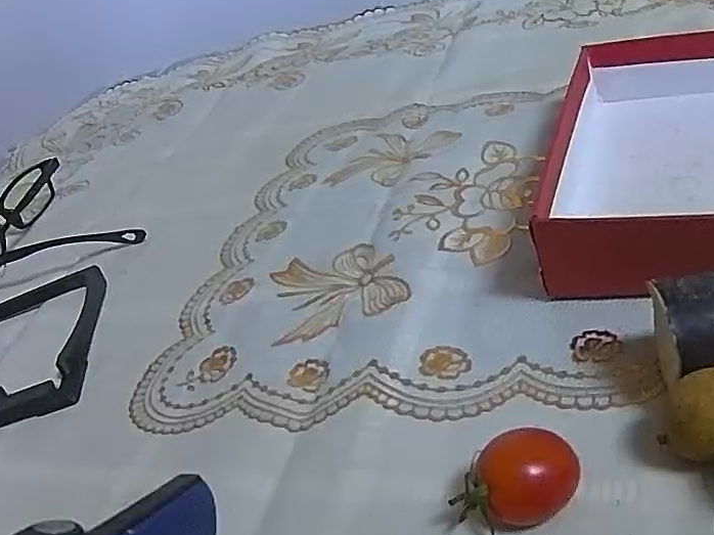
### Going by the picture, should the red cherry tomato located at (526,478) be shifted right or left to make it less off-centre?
Left

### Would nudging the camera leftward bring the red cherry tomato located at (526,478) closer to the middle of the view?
No

